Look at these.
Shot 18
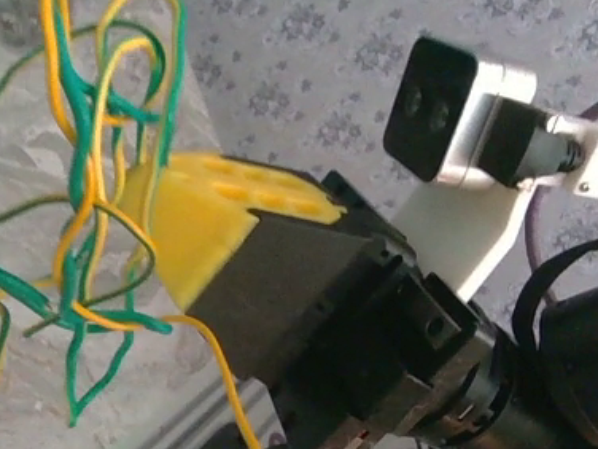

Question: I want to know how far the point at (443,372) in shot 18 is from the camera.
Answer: 0.178 metres.

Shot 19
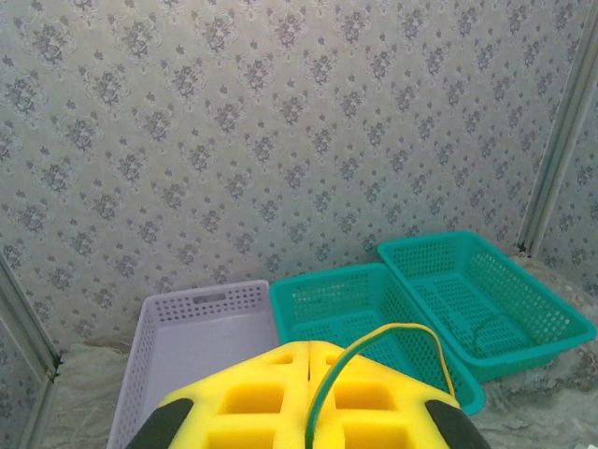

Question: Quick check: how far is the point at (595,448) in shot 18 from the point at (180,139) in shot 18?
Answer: 0.438 metres.

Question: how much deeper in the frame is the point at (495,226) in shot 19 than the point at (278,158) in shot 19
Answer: 0.278 metres.

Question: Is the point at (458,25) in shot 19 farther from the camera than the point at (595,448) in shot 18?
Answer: Yes.

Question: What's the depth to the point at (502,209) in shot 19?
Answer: 0.954 metres.

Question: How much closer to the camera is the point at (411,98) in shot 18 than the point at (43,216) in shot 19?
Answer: 0.408 metres.

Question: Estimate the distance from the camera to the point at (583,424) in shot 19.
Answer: 0.575 metres.

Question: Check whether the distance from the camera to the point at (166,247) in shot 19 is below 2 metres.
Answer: Yes.

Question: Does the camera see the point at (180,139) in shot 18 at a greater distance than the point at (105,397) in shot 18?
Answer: Yes.

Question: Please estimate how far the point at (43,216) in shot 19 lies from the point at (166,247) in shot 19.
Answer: 0.208 metres.

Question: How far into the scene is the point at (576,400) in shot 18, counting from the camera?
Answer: 0.219 metres.

